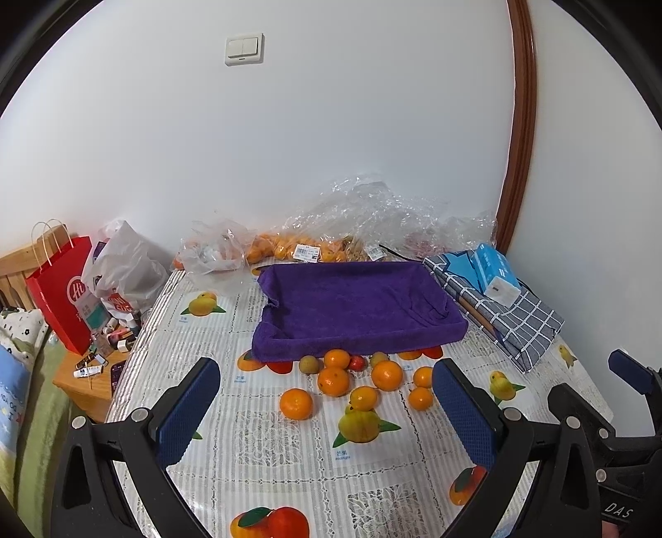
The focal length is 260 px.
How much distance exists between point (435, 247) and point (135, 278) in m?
0.763

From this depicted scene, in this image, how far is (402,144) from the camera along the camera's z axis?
560 mm

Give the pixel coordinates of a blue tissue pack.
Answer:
(497, 273)

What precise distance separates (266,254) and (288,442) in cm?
43.9

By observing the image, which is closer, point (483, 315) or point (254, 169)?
point (483, 315)

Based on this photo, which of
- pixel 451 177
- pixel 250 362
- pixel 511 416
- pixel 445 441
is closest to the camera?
pixel 511 416

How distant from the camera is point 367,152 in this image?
566 millimetres

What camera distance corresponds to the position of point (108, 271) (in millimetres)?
441

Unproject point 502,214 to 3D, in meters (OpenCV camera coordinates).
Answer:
(0.582, -0.242, 0.674)

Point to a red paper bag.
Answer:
(62, 290)

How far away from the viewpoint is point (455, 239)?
0.659 meters

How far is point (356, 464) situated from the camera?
0.781ft

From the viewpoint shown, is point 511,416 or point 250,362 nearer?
point 511,416

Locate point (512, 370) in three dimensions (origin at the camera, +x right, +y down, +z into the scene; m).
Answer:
(0.331, 0.148, 0.349)

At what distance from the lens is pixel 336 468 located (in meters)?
0.235

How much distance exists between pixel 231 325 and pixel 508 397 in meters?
0.476

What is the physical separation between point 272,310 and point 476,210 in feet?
2.255

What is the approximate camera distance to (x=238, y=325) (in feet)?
1.348

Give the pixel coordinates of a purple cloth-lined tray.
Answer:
[352,311]

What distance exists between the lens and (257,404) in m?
0.300

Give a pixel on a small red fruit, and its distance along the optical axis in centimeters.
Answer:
[357, 363], 34.7 centimeters
